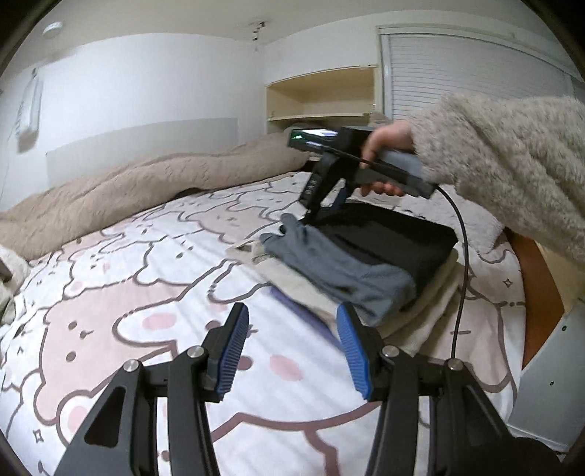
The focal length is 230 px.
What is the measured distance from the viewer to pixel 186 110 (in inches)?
40.26

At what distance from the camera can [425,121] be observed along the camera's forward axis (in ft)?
0.584

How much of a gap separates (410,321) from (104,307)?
509mm

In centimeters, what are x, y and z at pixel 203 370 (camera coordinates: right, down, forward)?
(-3.3, 4.8, 6.8)

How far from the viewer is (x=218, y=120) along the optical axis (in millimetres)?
1181

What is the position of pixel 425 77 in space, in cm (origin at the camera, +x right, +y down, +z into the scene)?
(58.9, -72.4, 68.8)

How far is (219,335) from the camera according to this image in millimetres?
86

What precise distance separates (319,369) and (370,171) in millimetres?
248

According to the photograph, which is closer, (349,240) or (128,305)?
(349,240)

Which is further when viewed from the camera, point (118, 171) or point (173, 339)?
point (118, 171)

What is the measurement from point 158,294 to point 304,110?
162.8 centimetres

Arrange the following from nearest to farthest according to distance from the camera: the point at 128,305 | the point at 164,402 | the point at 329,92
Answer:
the point at 164,402 < the point at 128,305 < the point at 329,92

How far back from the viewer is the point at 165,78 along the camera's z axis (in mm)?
849

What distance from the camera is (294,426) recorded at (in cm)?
16.7

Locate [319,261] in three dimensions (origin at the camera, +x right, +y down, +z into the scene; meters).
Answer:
(0.030, 0.026, 0.251)

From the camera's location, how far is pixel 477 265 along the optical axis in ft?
1.275

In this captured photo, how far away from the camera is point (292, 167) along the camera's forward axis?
1241 mm

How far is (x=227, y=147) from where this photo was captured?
1278 mm

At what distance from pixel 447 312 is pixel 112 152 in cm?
137.1

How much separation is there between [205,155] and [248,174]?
0.790 feet

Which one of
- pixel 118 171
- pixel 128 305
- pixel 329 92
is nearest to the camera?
pixel 128 305

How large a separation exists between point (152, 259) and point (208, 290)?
221 mm

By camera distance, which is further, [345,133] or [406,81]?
[406,81]
